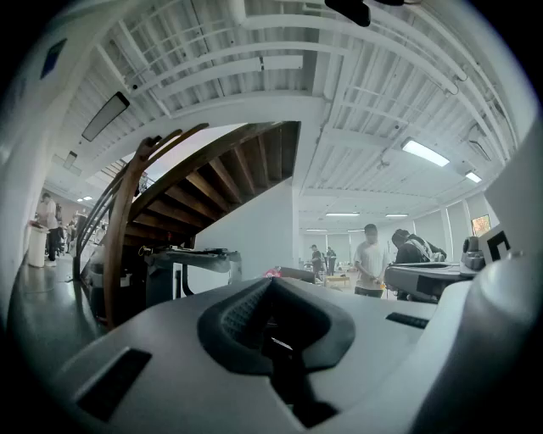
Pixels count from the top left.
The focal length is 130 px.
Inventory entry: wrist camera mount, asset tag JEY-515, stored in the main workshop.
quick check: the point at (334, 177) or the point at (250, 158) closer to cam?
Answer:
point at (250, 158)
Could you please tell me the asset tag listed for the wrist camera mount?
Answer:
The asset tag listed for the wrist camera mount is JEY-515.
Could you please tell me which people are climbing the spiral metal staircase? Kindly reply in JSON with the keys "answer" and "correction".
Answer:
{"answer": "No one is visible climbing the stairs.", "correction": "The staircase is a straight flight with wooden steps, not a spiral metal one."}
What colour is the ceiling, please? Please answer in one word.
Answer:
White
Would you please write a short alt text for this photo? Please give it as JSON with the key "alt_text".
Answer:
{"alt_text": "Fisheye view of a bright indoor workspace with a staircase on the left, people standing in the background and an exposed ceiling overhead."}
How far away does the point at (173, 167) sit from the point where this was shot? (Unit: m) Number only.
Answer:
1.16
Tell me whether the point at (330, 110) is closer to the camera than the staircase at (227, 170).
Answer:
yes
